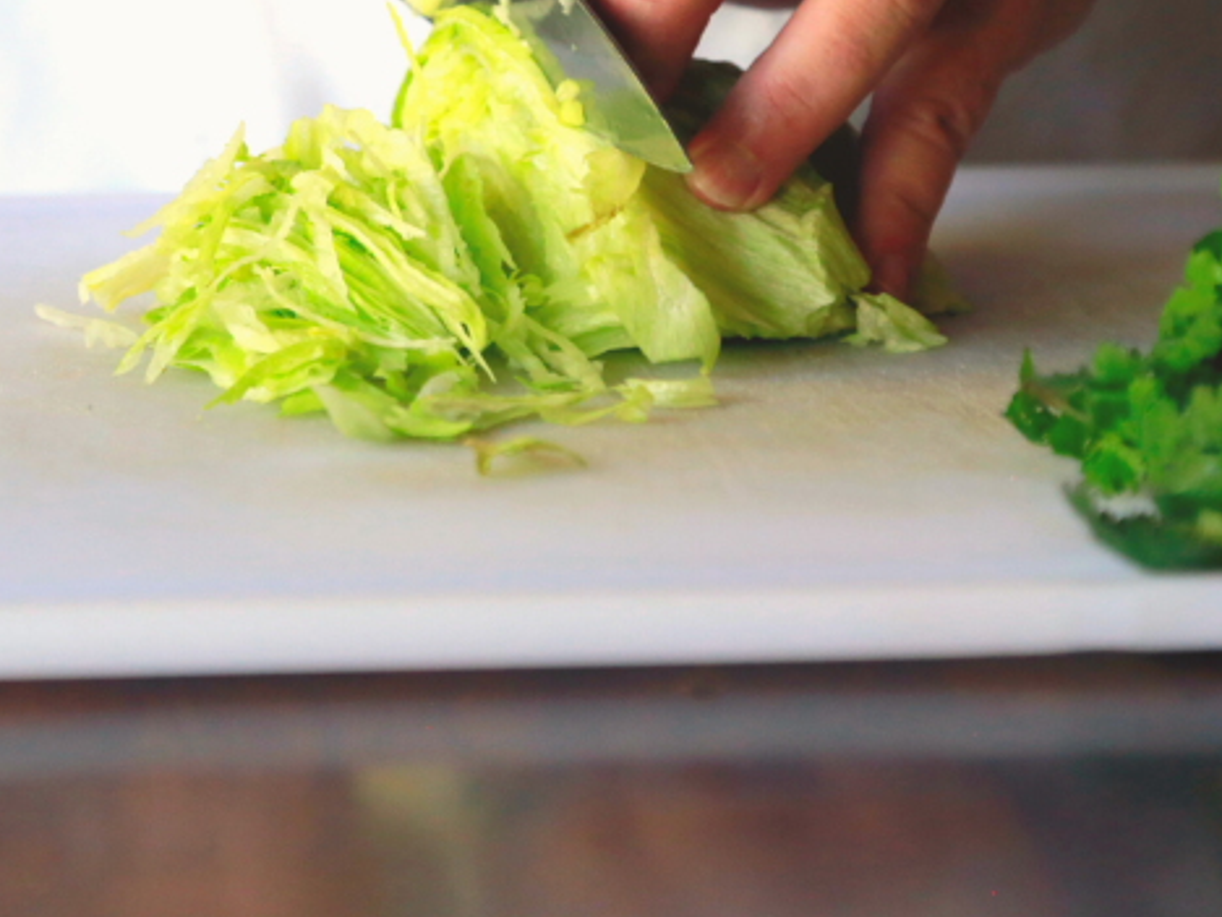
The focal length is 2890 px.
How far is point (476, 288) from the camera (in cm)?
81.4
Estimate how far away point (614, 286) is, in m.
0.812
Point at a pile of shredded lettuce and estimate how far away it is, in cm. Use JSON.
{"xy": [468, 223], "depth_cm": 83.2}
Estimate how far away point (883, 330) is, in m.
0.828
